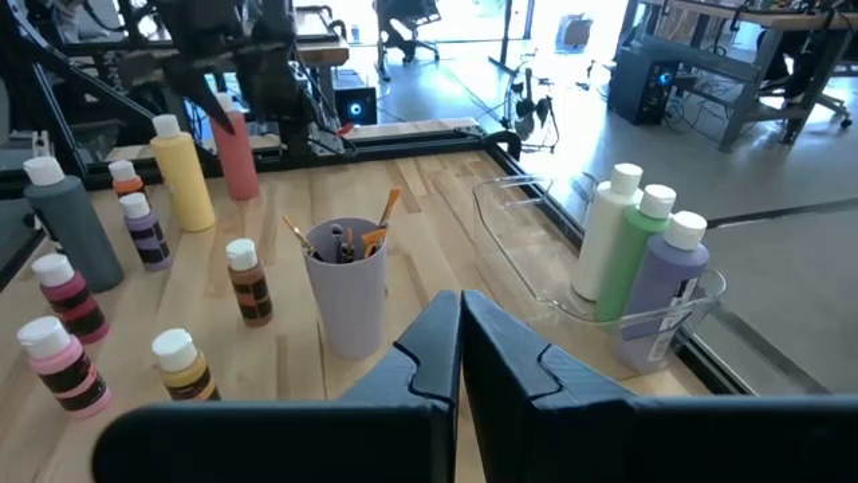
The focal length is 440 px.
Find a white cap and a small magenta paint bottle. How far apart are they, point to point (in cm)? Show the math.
White cap: pixel (43, 336), depth: about 33.6 cm
Small magenta paint bottle: pixel (60, 362), depth: about 34.8 cm
Offset in the image plane: about 2.5 cm
Depth offset = 34.8 - 33.6 = 1.2 cm
Straight-line distance = sqrt(offset in the image plane^2 + depth offset^2) = sqrt(2.5^2 + 1.2^2) = 2.8 cm
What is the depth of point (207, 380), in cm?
35.8
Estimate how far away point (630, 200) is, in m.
0.435
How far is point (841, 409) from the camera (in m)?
0.036
